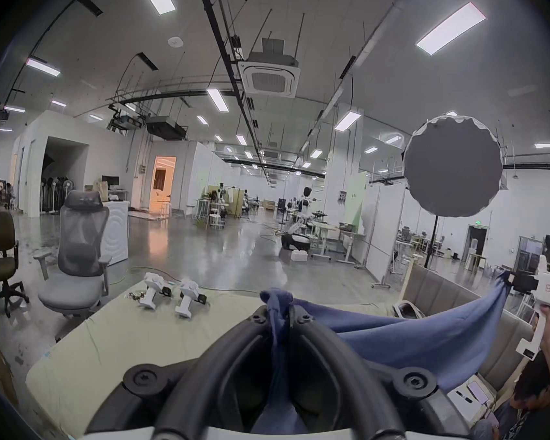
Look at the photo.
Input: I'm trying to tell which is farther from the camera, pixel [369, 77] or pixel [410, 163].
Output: pixel [369, 77]
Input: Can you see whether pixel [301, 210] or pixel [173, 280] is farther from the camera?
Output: pixel [301, 210]
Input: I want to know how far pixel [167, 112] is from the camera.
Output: 5.55 metres
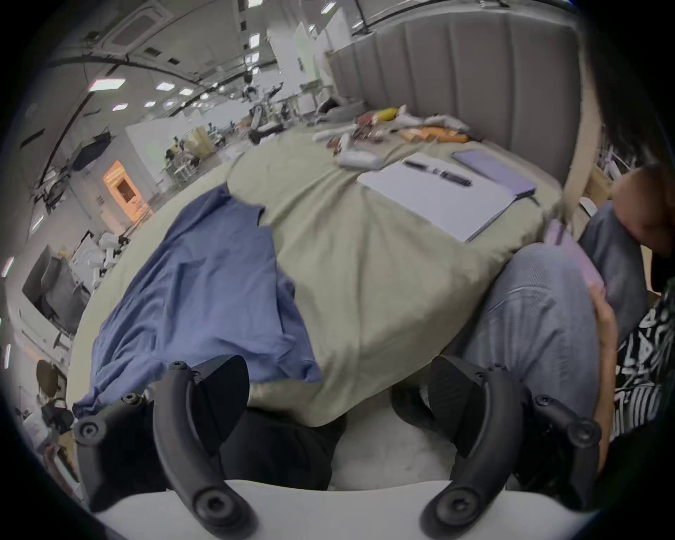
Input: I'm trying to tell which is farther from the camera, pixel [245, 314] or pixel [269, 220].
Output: pixel [269, 220]
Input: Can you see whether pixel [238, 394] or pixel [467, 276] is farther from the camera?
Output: pixel [467, 276]
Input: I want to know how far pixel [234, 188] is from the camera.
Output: 0.48 metres
